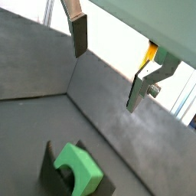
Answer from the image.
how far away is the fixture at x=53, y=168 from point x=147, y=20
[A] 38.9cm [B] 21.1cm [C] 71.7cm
[B] 21.1cm
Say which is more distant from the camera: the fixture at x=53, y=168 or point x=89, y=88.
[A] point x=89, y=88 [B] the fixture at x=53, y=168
[A] point x=89, y=88
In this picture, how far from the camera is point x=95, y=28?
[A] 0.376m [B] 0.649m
[B] 0.649m
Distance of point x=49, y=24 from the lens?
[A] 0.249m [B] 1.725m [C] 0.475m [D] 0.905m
[D] 0.905m
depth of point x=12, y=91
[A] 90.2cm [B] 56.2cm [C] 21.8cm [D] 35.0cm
[D] 35.0cm
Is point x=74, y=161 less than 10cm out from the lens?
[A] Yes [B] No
[B] No
